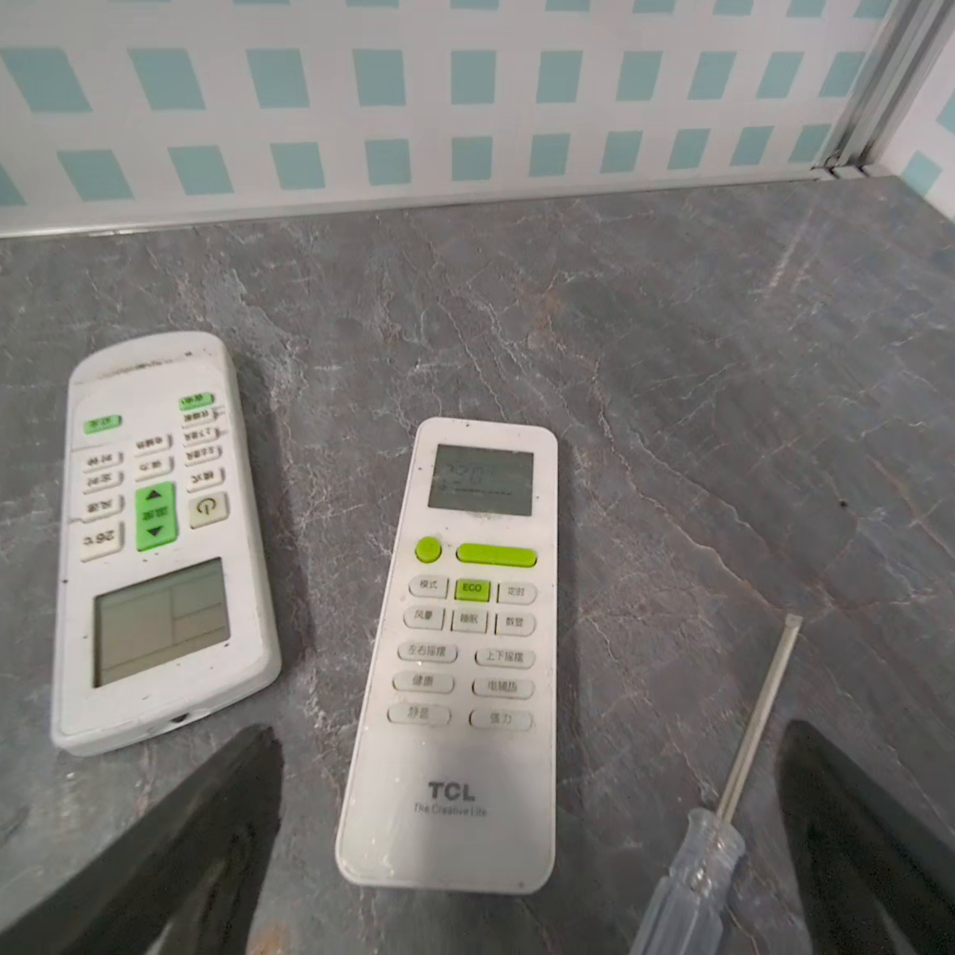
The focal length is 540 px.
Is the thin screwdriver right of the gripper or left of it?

right

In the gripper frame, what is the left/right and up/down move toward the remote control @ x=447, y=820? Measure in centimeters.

2.0 left, 5.6 down

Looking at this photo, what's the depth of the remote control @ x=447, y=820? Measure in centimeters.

14.1

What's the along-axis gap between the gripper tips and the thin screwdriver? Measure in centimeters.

1.1

